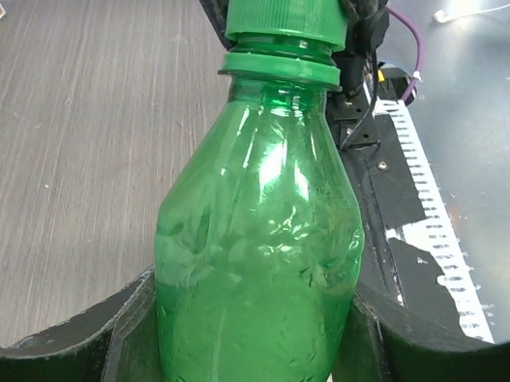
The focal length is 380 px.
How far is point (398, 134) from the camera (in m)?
0.437
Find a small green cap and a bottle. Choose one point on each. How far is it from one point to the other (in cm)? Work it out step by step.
Small green cap: pixel (309, 14), depth ≈ 8.7 cm
Bottle: pixel (259, 236), depth ≈ 9.1 cm
Gap across the image ≈ 5.3 cm
Depth gap = 9.1 - 8.7 = 0.4 cm
Straight-line distance = sqrt(gap across the image^2 + depth gap^2) = sqrt(5.3^2 + 0.4^2) = 5.3 cm
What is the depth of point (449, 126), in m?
0.442
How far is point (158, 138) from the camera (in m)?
0.442
